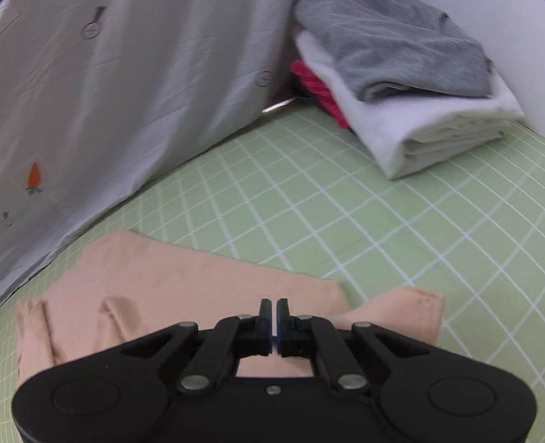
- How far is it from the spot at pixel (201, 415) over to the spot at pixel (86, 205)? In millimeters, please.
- Estimated: 519 millimeters.
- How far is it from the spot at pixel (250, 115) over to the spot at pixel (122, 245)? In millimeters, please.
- Estimated: 292 millimeters.
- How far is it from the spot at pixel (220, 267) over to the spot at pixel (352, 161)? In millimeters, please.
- Estimated: 200 millimeters.
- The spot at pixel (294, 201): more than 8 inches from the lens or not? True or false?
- true
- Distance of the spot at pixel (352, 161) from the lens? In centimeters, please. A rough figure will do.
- I'd estimate 31 centimeters.
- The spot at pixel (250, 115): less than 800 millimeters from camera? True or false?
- true
